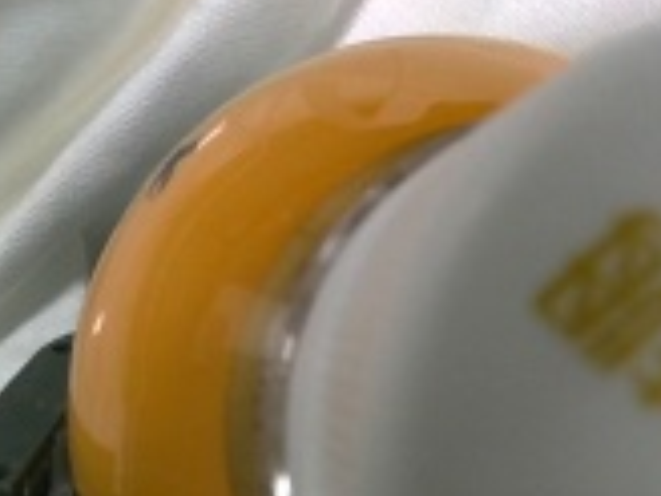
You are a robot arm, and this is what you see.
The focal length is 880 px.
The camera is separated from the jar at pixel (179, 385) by 8.0 cm.
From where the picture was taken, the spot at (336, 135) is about 8.5 cm away.
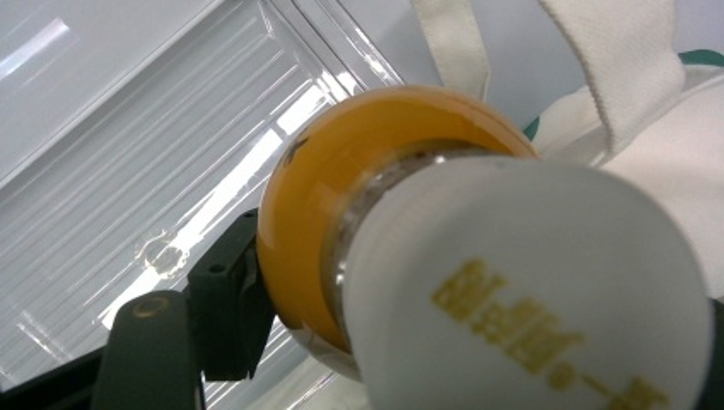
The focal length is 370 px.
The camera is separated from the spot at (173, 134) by 18.6 cm.
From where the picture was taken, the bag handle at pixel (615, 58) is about 8.6 cm away.
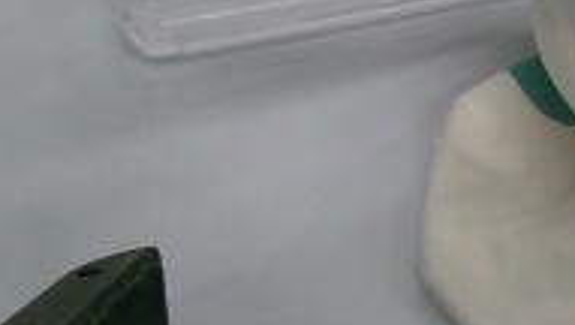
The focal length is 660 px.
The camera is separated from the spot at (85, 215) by 17.1 cm.
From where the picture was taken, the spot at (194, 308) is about 16.1 cm away.
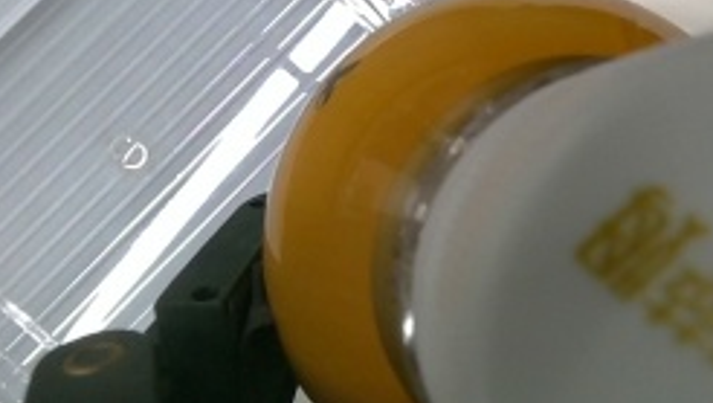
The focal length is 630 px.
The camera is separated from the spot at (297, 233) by 8.8 cm.
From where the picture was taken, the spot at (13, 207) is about 30.9 cm away.
